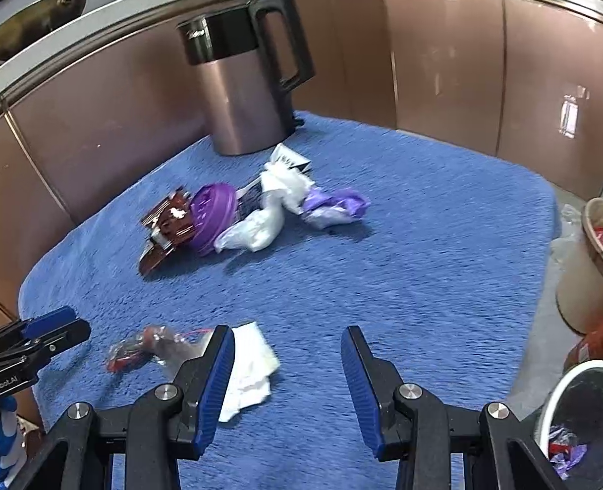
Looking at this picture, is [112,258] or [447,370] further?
[112,258]

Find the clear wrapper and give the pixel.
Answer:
(154, 346)

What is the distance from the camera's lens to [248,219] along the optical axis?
29.2cm

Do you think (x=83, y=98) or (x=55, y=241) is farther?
(x=55, y=241)

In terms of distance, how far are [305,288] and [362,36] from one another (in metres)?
0.964

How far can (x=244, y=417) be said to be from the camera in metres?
0.186

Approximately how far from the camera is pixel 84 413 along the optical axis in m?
0.057

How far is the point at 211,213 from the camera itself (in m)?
0.289

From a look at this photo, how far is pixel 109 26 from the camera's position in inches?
14.08

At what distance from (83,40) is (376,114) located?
3.250 ft

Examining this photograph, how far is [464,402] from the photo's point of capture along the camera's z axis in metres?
0.162

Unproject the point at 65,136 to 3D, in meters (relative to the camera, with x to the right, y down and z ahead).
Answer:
(-0.419, -0.202, 0.400)

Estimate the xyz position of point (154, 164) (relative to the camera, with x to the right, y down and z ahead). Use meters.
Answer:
(-0.303, -0.170, 0.568)

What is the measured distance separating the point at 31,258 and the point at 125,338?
1.301 feet

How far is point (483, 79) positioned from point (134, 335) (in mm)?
1157

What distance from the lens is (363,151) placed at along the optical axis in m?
0.407

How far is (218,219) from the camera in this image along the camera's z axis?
0.290 m

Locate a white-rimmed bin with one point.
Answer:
(590,427)

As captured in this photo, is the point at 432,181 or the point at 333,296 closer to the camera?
the point at 333,296
